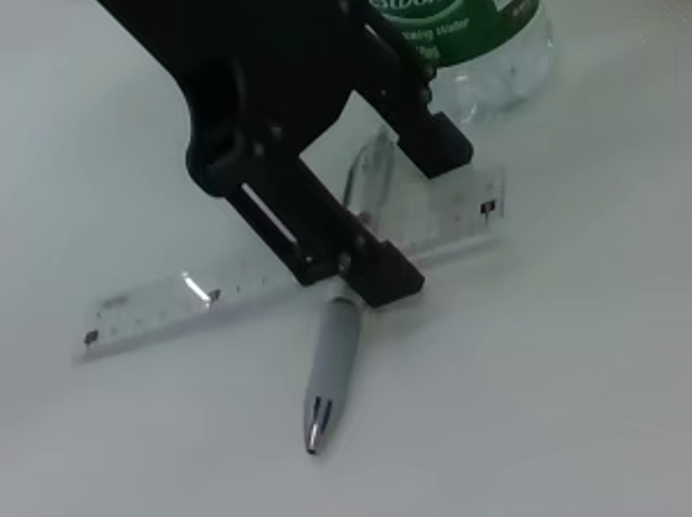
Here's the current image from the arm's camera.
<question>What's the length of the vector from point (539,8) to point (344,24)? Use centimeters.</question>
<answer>Around 11 cm.</answer>
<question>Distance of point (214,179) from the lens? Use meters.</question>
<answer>Roughly 0.38 m.</answer>
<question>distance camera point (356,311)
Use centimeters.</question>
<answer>About 43 cm from the camera.</answer>
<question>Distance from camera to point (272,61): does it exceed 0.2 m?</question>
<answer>Yes.</answer>
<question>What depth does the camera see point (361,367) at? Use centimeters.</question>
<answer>Point (361,367) sits about 42 cm away.</answer>
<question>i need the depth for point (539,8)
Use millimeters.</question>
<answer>Around 482 mm.</answer>
